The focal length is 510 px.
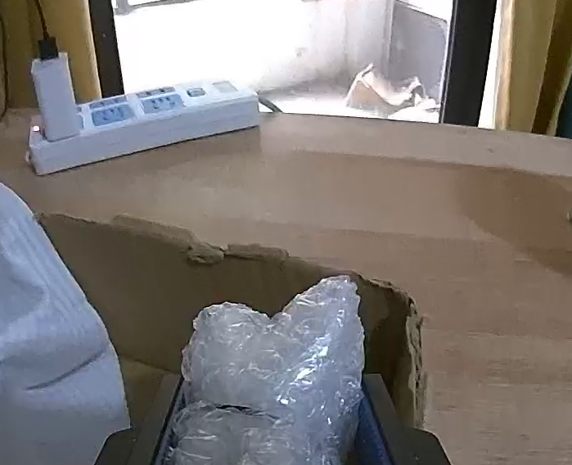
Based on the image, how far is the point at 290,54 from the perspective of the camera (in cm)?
233.6

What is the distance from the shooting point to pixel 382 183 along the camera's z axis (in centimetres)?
33.8

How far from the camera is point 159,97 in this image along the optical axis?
16.07 inches

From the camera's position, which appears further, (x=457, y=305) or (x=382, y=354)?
(x=457, y=305)

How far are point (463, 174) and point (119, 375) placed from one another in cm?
26.9

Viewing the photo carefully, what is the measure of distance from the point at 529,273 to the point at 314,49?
7.496 ft

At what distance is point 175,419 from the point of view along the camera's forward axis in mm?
97

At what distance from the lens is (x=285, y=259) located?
163 mm

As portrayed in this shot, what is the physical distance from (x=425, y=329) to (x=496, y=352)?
0.117 ft

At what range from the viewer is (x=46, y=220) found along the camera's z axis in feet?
0.614

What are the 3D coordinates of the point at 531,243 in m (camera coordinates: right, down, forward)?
(0.148, 0.005, 0.280)

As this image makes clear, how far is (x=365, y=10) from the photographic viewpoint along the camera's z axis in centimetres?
228.7

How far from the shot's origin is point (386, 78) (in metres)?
2.433

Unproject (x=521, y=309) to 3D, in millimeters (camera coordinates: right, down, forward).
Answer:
(121, 38, 236)

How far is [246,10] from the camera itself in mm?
2155

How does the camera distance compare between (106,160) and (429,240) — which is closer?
(429,240)

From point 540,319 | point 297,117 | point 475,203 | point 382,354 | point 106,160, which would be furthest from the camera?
point 297,117

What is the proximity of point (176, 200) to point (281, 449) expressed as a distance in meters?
0.258

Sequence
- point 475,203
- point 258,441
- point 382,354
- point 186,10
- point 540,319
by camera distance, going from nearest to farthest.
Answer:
point 258,441 < point 382,354 < point 540,319 < point 475,203 < point 186,10

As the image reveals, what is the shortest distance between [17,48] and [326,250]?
41.7 centimetres

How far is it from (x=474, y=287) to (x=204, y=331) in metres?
0.182

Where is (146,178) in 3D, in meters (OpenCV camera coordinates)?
(-0.100, -0.040, 0.352)

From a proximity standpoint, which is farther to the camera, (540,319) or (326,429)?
(540,319)
